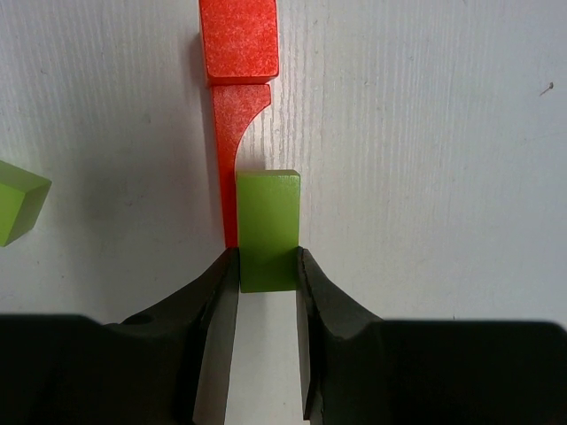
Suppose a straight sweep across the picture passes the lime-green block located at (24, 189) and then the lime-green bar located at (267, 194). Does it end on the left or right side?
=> right
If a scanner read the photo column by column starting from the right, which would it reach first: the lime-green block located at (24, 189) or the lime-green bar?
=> the lime-green bar
